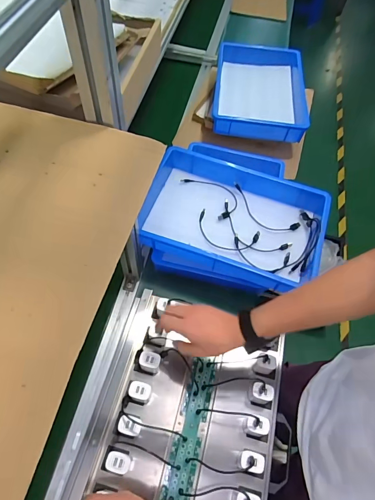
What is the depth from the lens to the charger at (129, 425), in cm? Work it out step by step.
Edge pixels: (117, 426), (141, 426)
Physical size parallel to the image plane ≈ 4.6 cm
Size in pixels = 141 − 117 = 24 px
Focal length ≈ 340 px
Distance = focal length × physical size / size in pixels = 340 × 4.6 / 24 = 65.2 cm
